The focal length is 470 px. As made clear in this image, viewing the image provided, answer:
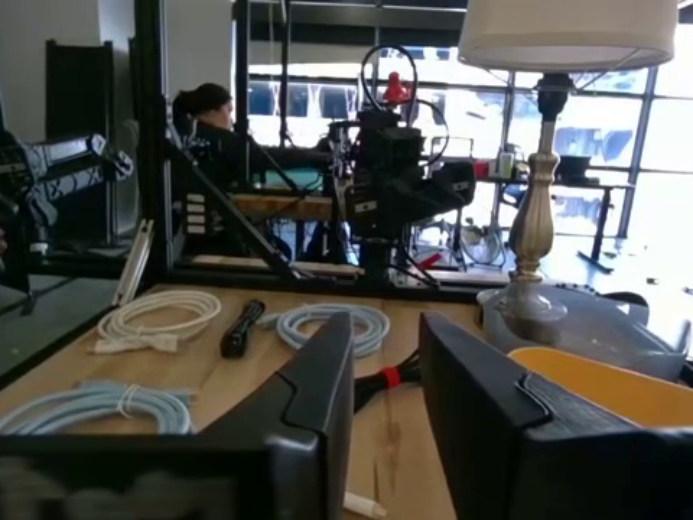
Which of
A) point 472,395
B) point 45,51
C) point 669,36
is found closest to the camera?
point 472,395

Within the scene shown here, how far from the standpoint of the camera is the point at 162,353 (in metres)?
0.54

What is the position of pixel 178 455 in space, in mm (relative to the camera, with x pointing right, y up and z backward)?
(-13, -15, -36)

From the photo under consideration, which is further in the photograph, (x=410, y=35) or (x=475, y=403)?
(x=410, y=35)

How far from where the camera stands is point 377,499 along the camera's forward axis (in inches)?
13.52

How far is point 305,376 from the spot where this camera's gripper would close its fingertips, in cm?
3.9

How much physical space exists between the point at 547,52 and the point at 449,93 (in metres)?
4.43

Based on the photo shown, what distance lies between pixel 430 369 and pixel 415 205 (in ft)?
1.69

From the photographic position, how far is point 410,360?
1.662 ft

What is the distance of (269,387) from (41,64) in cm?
478.8

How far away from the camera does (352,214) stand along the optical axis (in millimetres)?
621

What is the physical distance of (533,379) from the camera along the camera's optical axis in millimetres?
74

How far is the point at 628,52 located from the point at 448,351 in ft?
1.77

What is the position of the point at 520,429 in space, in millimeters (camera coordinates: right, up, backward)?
(24, -23, -63)

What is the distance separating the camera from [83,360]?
1.701 ft

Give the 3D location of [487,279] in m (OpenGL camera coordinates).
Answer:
(0.254, -0.035, -0.844)

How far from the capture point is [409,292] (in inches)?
30.23

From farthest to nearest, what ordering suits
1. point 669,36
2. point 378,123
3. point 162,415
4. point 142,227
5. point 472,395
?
1. point 142,227
2. point 378,123
3. point 669,36
4. point 162,415
5. point 472,395

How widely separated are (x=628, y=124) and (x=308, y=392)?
17.000 feet

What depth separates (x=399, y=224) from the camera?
0.62 meters

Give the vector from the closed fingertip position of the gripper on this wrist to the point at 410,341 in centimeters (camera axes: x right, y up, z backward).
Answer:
(7.3, -8.9, -50.6)

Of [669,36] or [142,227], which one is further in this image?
[142,227]

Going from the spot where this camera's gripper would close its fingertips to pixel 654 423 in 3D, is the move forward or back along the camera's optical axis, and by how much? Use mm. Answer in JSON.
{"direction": "forward", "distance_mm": 259}

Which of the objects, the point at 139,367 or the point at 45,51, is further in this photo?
the point at 45,51

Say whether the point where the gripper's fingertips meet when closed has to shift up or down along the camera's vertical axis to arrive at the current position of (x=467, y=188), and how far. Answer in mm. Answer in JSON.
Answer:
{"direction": "up", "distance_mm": 112}

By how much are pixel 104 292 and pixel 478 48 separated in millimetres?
640

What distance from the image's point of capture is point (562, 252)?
453.5 cm
